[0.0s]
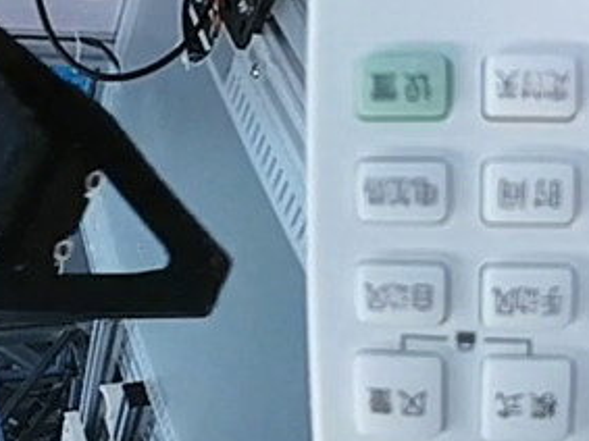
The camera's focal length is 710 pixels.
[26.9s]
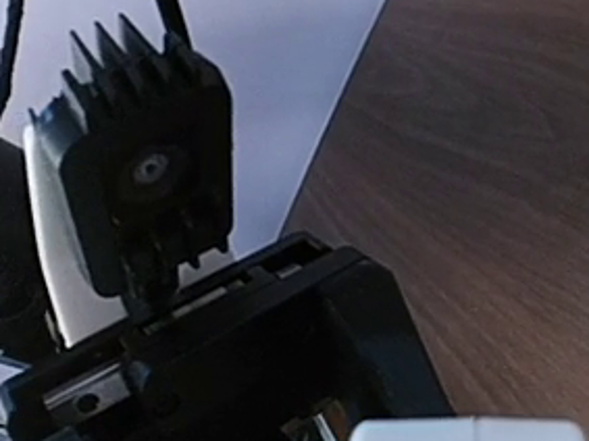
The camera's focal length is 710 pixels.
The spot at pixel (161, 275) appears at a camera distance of 16.0 cm.
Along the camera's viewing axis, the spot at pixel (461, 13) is 55.0 cm out.
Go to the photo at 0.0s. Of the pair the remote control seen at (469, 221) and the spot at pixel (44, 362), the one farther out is the spot at pixel (44, 362).
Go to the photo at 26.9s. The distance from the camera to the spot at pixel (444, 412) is 15.4 cm.
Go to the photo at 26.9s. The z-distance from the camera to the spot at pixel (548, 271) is 37.0 cm.
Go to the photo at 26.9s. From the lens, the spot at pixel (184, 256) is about 16.0 cm away.
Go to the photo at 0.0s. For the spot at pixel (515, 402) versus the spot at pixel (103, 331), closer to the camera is the spot at pixel (515, 402).
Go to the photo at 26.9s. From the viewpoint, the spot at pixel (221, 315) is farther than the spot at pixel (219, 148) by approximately 3.1 cm.
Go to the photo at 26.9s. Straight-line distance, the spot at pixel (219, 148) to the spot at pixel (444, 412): 7.6 cm.
